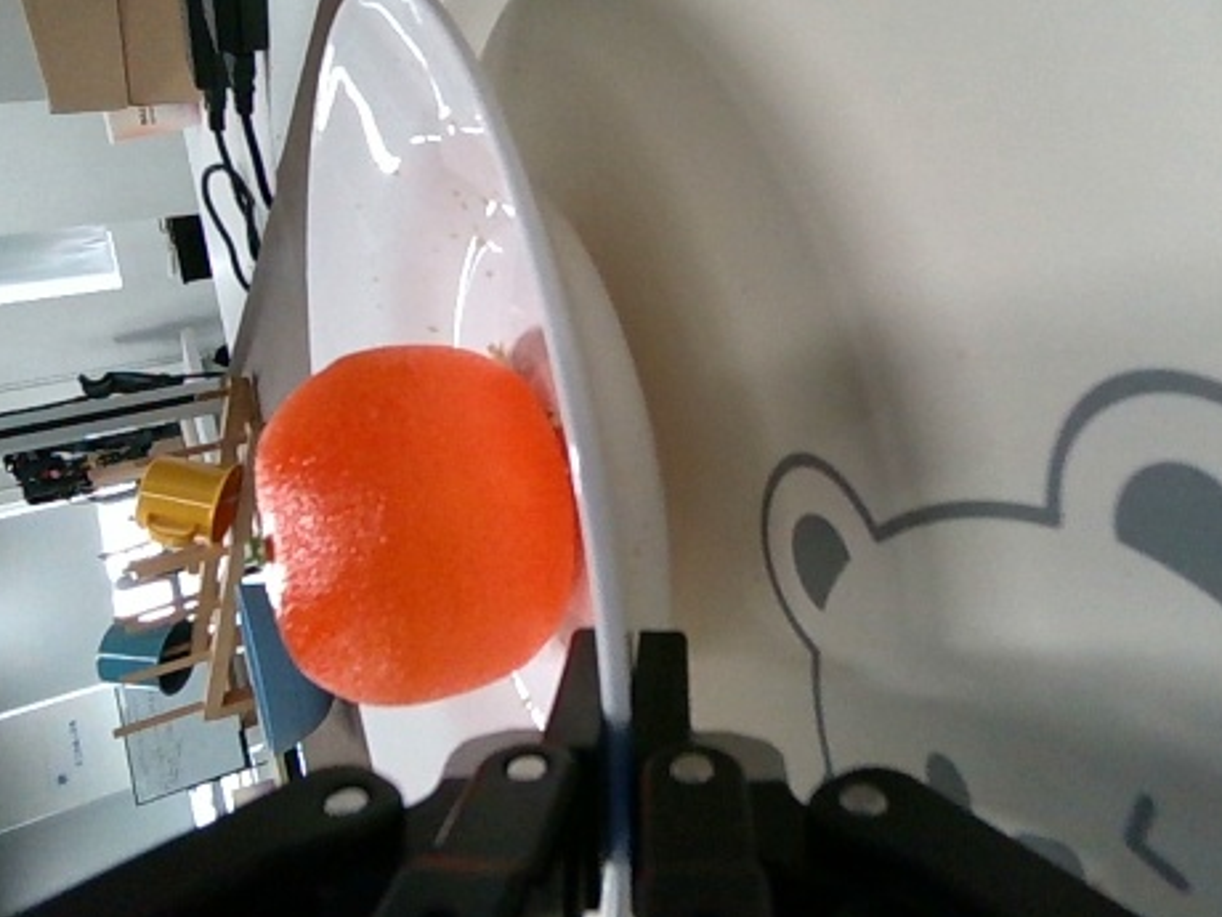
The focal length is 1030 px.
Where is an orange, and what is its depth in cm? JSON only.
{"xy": [413, 474], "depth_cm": 18.3}
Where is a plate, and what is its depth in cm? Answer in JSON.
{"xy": [436, 248], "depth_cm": 24.8}
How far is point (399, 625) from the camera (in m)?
0.181
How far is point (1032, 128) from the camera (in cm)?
11.5
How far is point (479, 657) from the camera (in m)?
0.191
